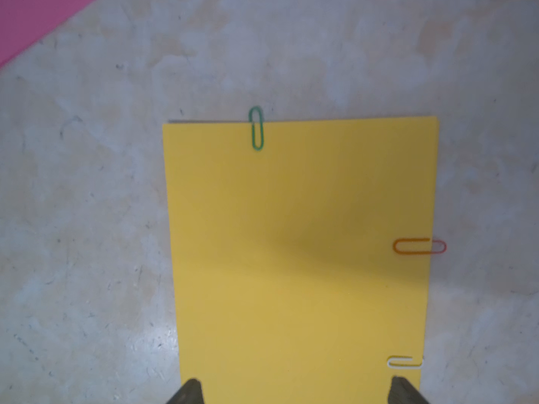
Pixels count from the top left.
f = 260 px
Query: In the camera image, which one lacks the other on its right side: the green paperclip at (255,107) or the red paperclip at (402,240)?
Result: the red paperclip
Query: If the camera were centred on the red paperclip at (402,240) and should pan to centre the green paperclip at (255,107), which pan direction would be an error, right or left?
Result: right
